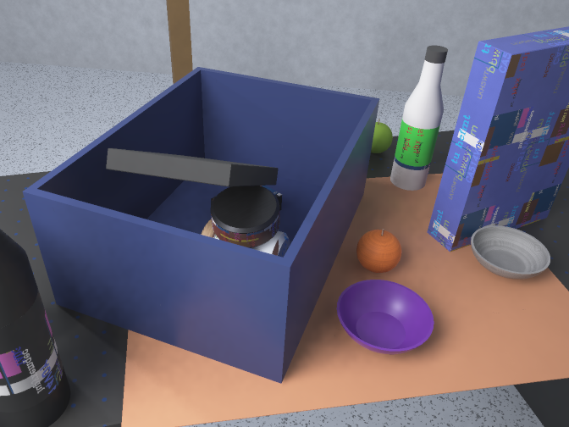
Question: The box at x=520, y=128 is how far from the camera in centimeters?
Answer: 67.3

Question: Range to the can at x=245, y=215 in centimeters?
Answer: 61.8

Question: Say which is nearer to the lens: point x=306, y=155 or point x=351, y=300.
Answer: point x=351, y=300

